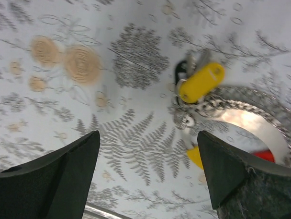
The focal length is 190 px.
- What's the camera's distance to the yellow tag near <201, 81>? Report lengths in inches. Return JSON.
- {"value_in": 7.0}
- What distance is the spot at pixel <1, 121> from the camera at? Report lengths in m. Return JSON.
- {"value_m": 0.230}
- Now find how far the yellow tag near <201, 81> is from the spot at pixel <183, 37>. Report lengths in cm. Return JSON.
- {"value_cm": 4.5}
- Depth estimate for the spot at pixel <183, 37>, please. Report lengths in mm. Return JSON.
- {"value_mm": 176}
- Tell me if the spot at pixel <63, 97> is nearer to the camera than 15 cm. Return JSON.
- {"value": false}
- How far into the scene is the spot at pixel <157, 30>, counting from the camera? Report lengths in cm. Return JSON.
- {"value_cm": 17.7}
